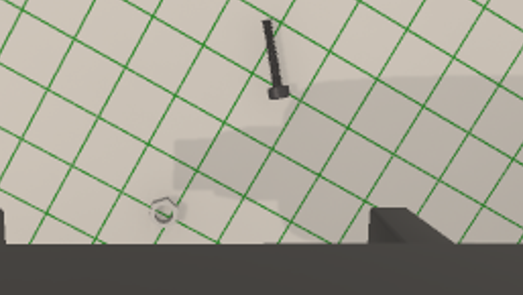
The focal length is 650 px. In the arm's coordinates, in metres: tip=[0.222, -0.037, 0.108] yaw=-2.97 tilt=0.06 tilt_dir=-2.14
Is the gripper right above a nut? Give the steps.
Nut: pixel (163, 222)
Going straight down, the gripper lands at: (177, 175)
Error right in the image ≈ -0.006 m
Error up in the image ≈ -0.016 m
Image right, in the arm's axes = (cos(yaw), sin(yaw)) = (cos(-2.97), sin(-2.97)) = (-0.985, -0.171)
Image up, in the arm's axes = (-sin(yaw), cos(yaw)) = (0.171, -0.985)
Move = error right * image right + error up * image up = -0.006 * (-0.985, -0.171) + (-0.016) * (0.171, -0.985) = (0.003, 0.017) m
New position = tip + move = (0.222, -0.037) + (0.003, 0.017) = (0.225, -0.020) m
Length of the move = sqrt(0.003^2 + 0.017^2) = 0.017 m
Lined up (within 0.02 m)? 0.017 < 0.02, so yes
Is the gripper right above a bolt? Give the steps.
Bolt: pixel (273, 64)
Going straight down, the gripper lands at: (177, 175)
Error right in the image ≈ 0.033 m
Error up in the image ≈ 0.040 m
Image right, in the arm's axes = (cos(yaw), sin(yaw)) = (cos(-2.97), sin(-2.97)) = (-0.985, -0.171)
Image up, in the arm's axes = (-sin(yaw), cos(yaw)) = (0.171, -0.985)
Move = error right * image right + error up * image up = 0.033 * (-0.985, -0.171) + 0.040 * (0.171, -0.985) = (-0.026, -0.045) m
New position = tip + move = (0.222, -0.037) + (-0.026, -0.045) = (0.196, -0.082) m
Length of the move = sqrt((-0.026)^2 + (-0.045)^2) = 0.052 m
Lined up (within 0.02 m)? 0.052 >= 0.02, so no
